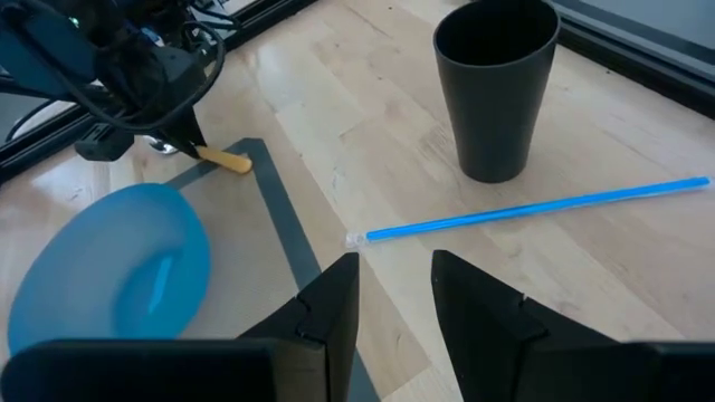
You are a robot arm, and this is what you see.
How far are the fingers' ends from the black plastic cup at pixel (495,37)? 0.229m
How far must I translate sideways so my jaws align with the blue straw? 0.235m to the right
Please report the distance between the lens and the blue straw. 0.262m
